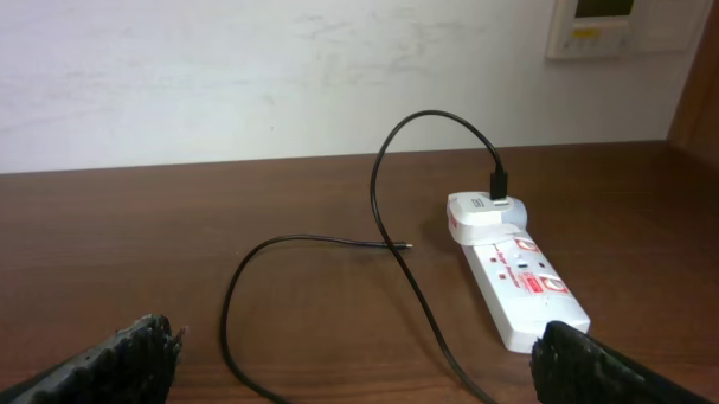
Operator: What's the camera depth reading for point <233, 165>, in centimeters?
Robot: 60.7 centimeters
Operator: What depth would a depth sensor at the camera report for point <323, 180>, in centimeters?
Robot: 55.1 centimeters
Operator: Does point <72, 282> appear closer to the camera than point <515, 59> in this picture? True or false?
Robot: True
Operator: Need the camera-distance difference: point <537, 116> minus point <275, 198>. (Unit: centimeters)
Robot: 9.5 centimeters
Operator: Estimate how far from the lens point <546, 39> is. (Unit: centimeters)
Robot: 54.8 centimeters
